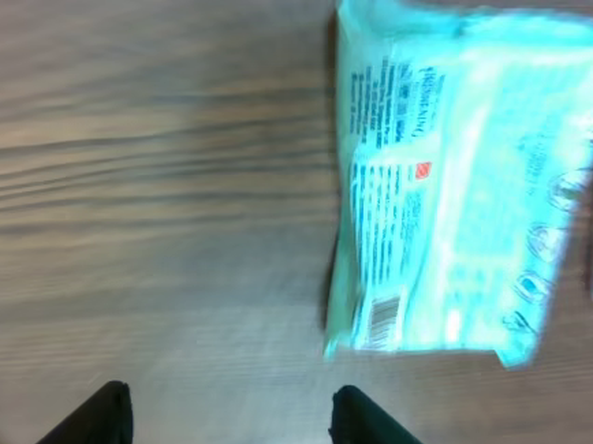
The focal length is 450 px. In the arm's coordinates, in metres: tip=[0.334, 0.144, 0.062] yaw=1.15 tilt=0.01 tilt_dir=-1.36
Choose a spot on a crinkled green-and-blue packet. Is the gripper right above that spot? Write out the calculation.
Crinkled green-and-blue packet: at (481, 89)
Where the gripper would land: (239, 241)
Error right in the image ≈ 0.064 m
Error up in the image ≈ 0.060 m
Image right, in the arm's axes = (cos(yaw), sin(yaw)) = (cos(1.15), sin(1.15)) = (0.408, 0.913)
Image up, in the arm's axes = (-sin(yaw), cos(yaw)) = (-0.913, 0.408)
Move = error right × image right + error up × image up = 0.064 × (0.408, 0.913) + 0.060 × (-0.913, 0.408) = (-0.029, 0.083) m
New position = tip + move = (0.334, 0.144) + (-0.029, 0.083) = (0.305, 0.227) m
Distance to move = √((-0.029)² + 0.083²) = 0.088 m
Lined up (within 0.02 m)? 0.088 ≥ 0.02, so no
